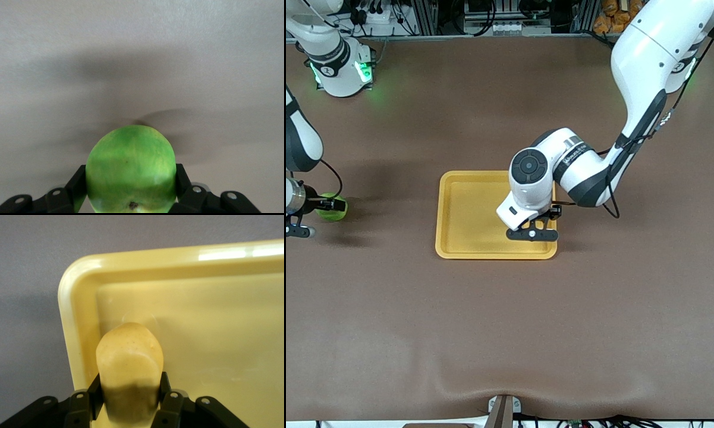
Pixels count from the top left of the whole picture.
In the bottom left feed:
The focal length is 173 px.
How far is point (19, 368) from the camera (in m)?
0.217
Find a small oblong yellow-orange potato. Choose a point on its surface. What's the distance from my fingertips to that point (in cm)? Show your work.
Where the fingertips would meet: at (132, 388), depth ≈ 16.4 cm
Small oblong yellow-orange potato: at (129, 370), depth ≈ 12.7 cm
Forward = object depth − fingertip depth = 12.7 − 16.4 = -3.7 cm
Right of the fingertips ≈ 0.0 cm
Down from the fingertips ≈ -2.8 cm
Straight-line distance = √(forward² + right² + down²) = √((-3.7)² + 0.0² + (-2.8)²) = 4.6 cm
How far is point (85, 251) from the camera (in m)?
0.177
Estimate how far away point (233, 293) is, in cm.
17.5
